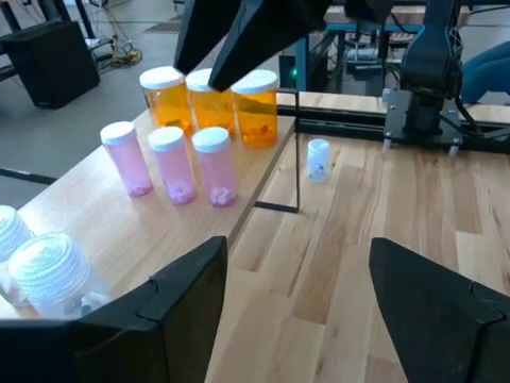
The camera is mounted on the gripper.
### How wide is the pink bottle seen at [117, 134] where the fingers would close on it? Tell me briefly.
2 cm or so.

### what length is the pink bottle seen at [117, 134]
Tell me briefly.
6 cm or so.

